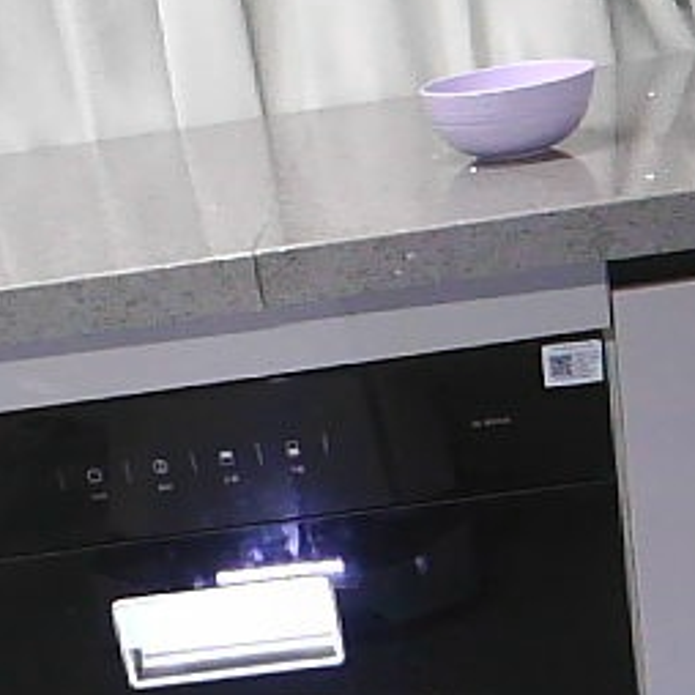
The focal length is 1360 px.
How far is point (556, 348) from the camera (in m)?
0.91
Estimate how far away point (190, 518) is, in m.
0.96
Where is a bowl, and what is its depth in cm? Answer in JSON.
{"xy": [513, 110], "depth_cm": 97.3}
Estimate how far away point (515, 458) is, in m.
0.94
